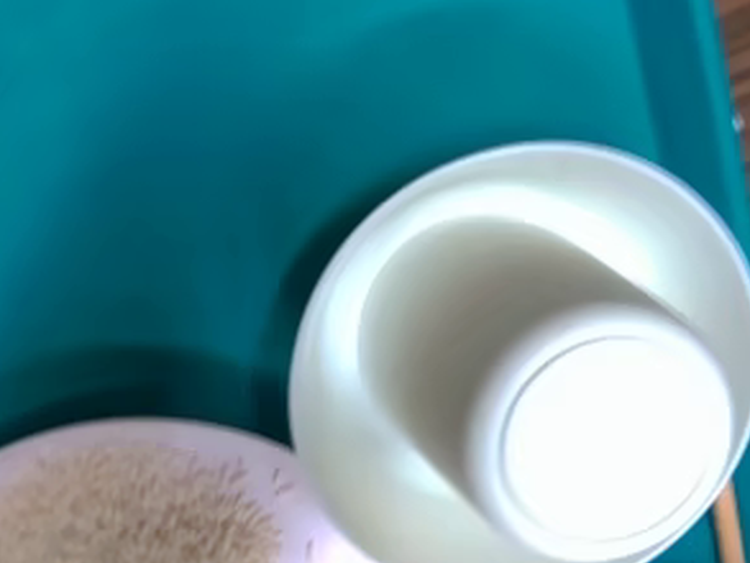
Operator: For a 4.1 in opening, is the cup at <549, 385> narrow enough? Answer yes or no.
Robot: Yes.
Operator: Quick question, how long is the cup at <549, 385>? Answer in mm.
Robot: 86
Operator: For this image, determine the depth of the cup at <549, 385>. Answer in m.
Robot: 0.164
